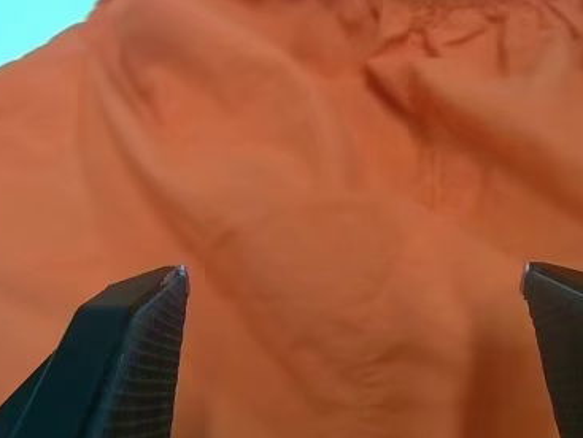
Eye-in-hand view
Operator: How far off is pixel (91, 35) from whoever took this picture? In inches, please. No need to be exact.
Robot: From the lens, pixel (91, 35) is about 11 inches away.
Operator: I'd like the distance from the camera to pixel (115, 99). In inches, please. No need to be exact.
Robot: The depth of pixel (115, 99) is 9 inches.
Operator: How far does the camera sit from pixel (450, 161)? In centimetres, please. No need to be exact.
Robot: The estimated depth of pixel (450, 161) from the camera is 18 centimetres.
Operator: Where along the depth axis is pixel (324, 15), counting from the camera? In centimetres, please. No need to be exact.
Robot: Seen from the camera, pixel (324, 15) lies at a depth of 23 centimetres.
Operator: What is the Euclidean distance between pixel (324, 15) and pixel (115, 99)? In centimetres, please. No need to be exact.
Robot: The Euclidean distance from pixel (324, 15) to pixel (115, 99) measures 8 centimetres.
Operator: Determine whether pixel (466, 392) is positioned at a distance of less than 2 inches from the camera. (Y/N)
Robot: N
